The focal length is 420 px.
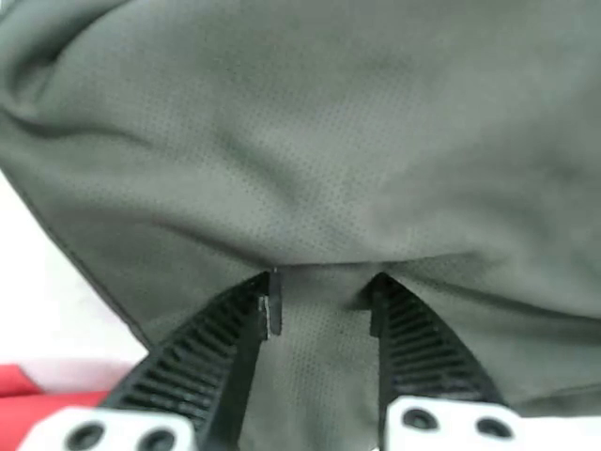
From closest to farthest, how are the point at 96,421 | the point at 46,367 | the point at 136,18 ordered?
1. the point at 96,421
2. the point at 136,18
3. the point at 46,367

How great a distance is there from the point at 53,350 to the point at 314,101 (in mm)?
112

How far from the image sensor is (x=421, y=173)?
4.70 inches

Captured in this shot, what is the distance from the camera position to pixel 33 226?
0.122 metres

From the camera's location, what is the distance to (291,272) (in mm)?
130

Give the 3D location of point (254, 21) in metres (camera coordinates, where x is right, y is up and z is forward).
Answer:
(-0.011, 0.051, 0.106)

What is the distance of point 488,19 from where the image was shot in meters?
0.115

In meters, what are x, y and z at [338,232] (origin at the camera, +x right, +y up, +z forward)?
(0.011, -0.002, 0.118)

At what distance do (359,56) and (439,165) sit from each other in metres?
0.037

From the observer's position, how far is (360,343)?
140 millimetres

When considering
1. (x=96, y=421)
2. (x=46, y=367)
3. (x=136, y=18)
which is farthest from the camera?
(x=46, y=367)

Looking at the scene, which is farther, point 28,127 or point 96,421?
point 28,127

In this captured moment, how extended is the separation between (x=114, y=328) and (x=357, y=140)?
93mm

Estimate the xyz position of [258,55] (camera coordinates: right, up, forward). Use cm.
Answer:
(-1.1, 4.3, 10.9)

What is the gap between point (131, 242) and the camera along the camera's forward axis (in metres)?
0.122

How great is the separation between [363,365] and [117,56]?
4.60 inches

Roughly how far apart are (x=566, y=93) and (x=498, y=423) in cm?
9.4

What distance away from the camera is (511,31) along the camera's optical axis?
4.57 inches

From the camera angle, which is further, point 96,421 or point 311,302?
point 311,302

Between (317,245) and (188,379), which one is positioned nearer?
(188,379)

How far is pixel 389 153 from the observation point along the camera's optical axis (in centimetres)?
11.5

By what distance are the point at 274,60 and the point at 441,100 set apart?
46 mm

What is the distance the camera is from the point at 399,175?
0.118 metres
